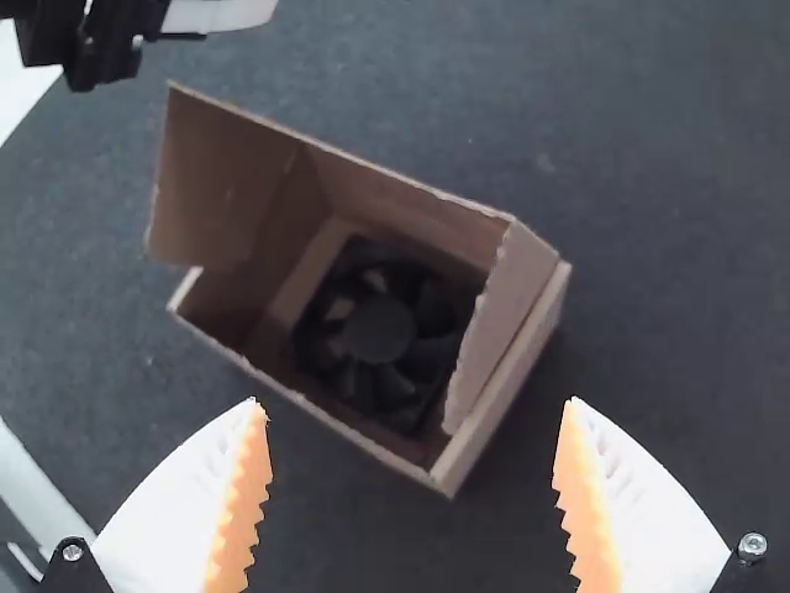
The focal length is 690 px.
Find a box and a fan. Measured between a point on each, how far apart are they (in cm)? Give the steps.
Box: pixel (259, 204), depth ≈ 37.3 cm
Fan: pixel (379, 330), depth ≈ 39.3 cm
Offset in the image plane ≈ 9.8 cm
Depth offset = 39.3 - 37.3 = 2.0 cm
Total distance = √(offset in the image plane² + depth offset²) = √(9.8² + 2.0²) = 10.0 cm
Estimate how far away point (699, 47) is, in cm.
48.3
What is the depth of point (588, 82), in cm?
47.9
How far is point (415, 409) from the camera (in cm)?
37.8
